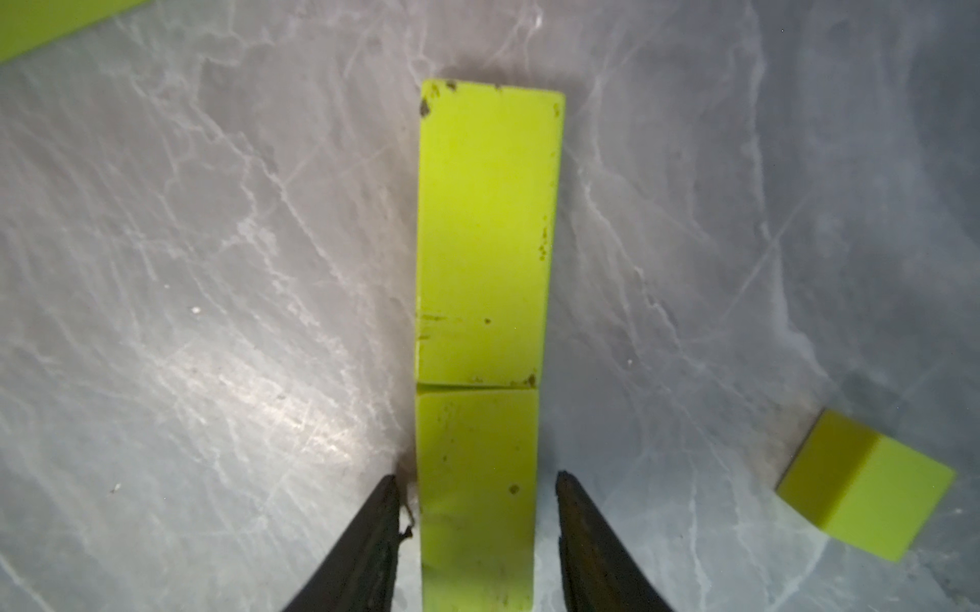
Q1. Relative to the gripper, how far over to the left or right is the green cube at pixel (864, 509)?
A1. 10.7 cm to the right.

